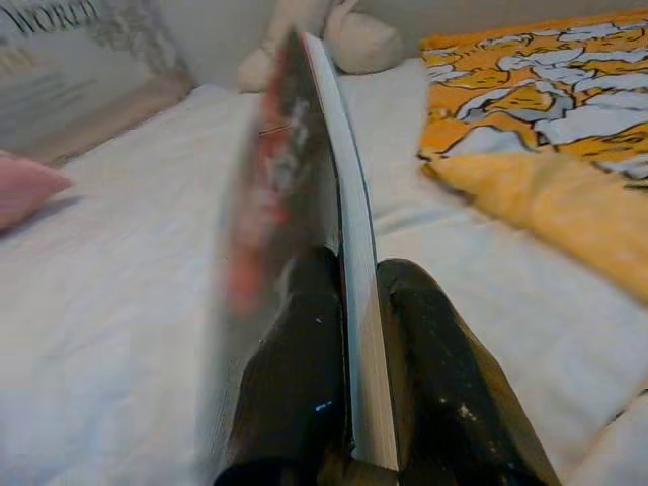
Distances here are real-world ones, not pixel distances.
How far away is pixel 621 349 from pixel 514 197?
0.562 feet

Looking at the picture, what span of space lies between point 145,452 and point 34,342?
0.176 meters

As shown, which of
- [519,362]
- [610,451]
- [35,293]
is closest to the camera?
[610,451]

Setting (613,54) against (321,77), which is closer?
(321,77)

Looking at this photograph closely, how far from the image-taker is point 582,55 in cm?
82.0

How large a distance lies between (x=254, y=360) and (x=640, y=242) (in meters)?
0.344

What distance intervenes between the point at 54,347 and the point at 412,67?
956 millimetres

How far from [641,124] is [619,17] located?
781 mm

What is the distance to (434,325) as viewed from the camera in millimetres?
69

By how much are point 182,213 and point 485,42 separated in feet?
3.189

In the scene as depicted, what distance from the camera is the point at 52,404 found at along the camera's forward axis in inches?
11.92

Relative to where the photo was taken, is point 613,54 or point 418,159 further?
point 613,54

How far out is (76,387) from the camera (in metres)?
0.310

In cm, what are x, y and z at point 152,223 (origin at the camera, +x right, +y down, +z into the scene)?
(-21.9, -2.2, 52.7)

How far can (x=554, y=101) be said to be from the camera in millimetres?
619

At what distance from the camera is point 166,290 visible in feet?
1.281

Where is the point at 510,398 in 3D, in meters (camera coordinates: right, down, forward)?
(0.029, 0.024, 0.062)

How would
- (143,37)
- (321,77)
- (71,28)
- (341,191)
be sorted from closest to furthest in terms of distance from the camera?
1. (341,191)
2. (321,77)
3. (71,28)
4. (143,37)

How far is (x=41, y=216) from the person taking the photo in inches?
24.31

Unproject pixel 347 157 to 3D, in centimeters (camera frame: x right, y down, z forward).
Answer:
(0.6, -2.2, 10.7)

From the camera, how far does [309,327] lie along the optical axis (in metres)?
0.068

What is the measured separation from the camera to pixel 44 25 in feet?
3.086
